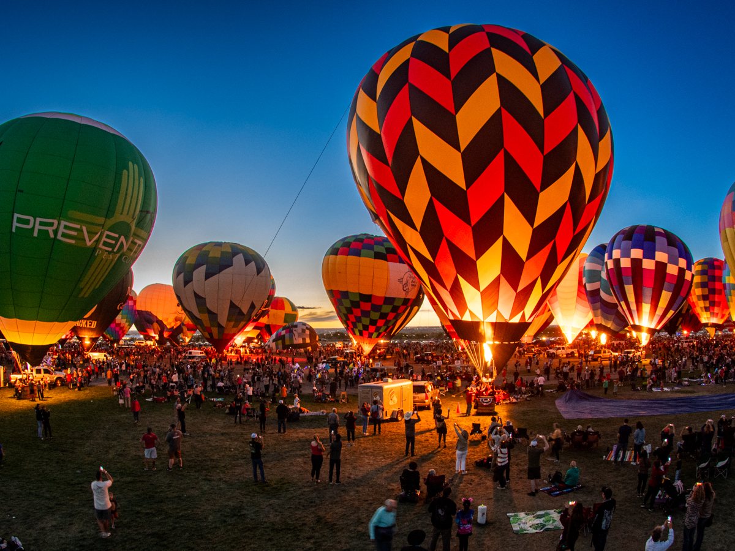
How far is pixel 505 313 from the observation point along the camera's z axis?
1340 centimetres

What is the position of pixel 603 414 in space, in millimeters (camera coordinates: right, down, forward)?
(6560, 3894, 14763)

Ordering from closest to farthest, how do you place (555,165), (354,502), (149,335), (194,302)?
(354,502) < (555,165) < (194,302) < (149,335)

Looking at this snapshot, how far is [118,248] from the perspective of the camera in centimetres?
1643

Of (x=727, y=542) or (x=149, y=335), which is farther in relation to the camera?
(x=149, y=335)

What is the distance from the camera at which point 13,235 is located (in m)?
14.4

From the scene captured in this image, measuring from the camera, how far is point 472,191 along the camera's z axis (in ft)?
42.1

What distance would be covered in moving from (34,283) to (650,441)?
55.4 ft

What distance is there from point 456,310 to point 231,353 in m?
35.7

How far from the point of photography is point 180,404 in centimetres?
1368

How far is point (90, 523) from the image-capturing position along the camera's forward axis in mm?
7600

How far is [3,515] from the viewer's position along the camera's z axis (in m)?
7.82

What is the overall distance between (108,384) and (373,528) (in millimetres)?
21412

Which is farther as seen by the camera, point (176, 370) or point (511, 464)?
point (176, 370)

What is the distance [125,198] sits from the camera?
16.2 metres

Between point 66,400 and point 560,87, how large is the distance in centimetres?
1949

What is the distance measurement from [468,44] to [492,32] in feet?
3.02

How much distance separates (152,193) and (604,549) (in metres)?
16.6

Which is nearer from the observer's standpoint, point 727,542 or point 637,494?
point 727,542

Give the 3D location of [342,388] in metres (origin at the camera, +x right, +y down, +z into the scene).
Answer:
(-1.18, 5.31, 24.22)

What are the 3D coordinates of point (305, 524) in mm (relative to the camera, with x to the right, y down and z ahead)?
(-929, 3711, 7644)

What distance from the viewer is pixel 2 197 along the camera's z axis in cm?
1435

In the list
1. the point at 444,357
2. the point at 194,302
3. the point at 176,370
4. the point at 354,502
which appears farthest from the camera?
the point at 444,357
